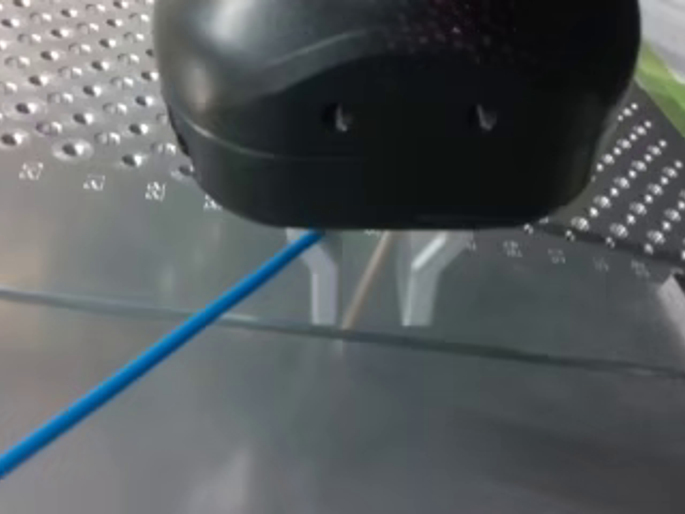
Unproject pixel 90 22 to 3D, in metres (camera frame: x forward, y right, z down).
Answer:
(0.295, -0.114, -0.106)

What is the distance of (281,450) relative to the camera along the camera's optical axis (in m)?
0.167

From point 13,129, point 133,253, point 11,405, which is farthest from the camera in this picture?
point 13,129

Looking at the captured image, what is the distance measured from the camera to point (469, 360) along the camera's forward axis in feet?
0.691

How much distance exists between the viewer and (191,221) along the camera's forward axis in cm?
21.9

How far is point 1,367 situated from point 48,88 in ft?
0.431

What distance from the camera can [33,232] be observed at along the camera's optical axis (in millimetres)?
196

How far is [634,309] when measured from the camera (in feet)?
0.843

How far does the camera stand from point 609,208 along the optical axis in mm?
308

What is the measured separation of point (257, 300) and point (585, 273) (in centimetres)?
13.9

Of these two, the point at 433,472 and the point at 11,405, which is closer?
the point at 11,405

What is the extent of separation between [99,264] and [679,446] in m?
0.191

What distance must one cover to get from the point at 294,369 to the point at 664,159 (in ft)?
0.902

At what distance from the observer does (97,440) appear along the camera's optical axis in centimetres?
15.4

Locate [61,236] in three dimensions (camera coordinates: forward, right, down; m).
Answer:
(0.197, -0.086, -0.006)

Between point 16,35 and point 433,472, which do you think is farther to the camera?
point 16,35

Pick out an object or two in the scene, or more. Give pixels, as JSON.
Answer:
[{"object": "black shell", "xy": [399, 110]}]

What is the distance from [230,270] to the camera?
20.8 cm
